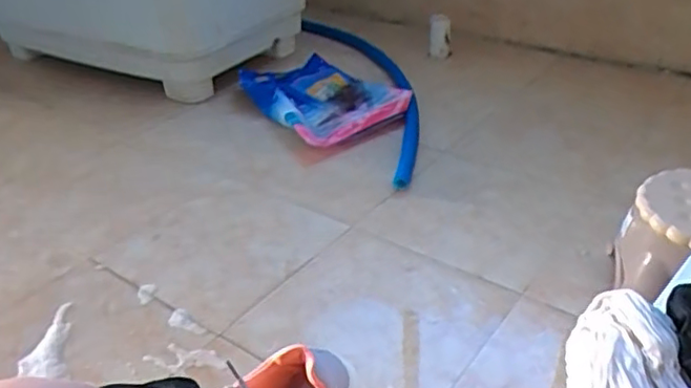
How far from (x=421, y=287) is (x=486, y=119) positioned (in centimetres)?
61.8

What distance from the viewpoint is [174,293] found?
952 millimetres

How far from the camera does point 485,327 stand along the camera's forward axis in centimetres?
87.4

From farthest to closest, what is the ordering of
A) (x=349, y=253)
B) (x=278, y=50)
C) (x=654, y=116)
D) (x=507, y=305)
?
(x=278, y=50)
(x=654, y=116)
(x=349, y=253)
(x=507, y=305)

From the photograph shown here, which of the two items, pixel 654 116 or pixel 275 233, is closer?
pixel 275 233

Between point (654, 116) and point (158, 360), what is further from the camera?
point (654, 116)

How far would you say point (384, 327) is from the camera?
0.876 m

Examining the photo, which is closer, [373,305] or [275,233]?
[373,305]

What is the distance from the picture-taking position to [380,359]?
827 mm

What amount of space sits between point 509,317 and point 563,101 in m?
0.733

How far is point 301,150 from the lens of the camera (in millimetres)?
1303

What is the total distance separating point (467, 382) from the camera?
0.794 metres

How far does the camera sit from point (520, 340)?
2.756 ft

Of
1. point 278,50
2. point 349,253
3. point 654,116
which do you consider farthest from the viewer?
point 278,50

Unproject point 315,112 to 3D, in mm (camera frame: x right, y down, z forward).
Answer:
(-67, -183, 1437)

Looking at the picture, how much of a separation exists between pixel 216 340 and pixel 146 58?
2.820 ft

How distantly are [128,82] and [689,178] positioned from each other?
4.043 feet

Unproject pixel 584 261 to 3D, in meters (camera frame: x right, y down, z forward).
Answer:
(0.364, 0.103, 0.975)

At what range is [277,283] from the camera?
96.6cm

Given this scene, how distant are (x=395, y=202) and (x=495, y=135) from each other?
34.9 centimetres

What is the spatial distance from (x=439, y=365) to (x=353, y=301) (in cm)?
17.3

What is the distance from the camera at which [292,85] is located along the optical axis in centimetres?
163.3

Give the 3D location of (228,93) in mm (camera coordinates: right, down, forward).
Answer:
(-287, -246, 1572)
